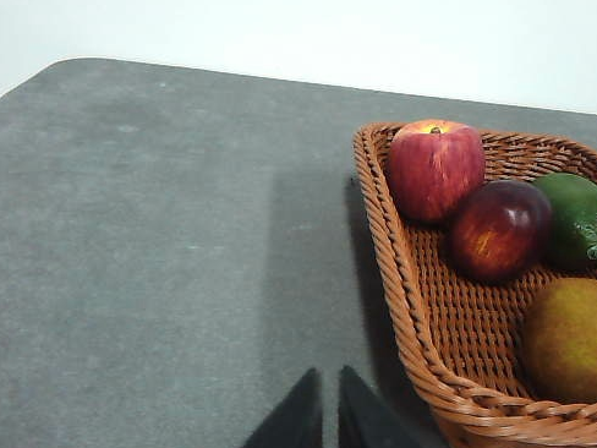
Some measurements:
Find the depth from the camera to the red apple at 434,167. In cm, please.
36.5 centimeters
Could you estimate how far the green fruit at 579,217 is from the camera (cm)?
34.2 centimeters
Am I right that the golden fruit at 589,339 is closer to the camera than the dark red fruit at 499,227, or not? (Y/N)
Y
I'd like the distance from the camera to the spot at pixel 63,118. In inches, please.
21.2 inches
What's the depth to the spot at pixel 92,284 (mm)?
327 millimeters
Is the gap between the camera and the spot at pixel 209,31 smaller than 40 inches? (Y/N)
Y
